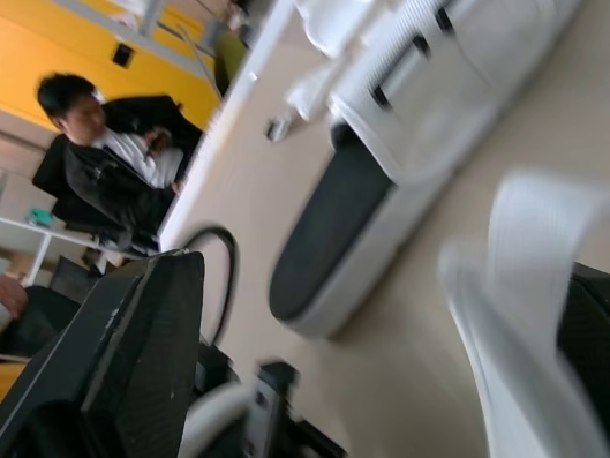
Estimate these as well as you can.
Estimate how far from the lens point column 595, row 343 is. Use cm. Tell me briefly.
The camera sees point column 595, row 343 at a depth of 6.9 centimeters.
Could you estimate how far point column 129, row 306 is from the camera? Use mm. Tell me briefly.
Looking through the camera, point column 129, row 306 is about 68 millimeters away.
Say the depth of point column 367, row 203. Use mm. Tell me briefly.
From the viewpoint of this photo, point column 367, row 203 is 231 millimeters away.
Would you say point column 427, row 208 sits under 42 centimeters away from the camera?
Yes.
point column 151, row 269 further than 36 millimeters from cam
Yes.
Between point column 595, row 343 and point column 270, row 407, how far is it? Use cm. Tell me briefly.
The distance separating point column 270, row 407 and point column 595, row 343 is roughly 11.3 centimeters.
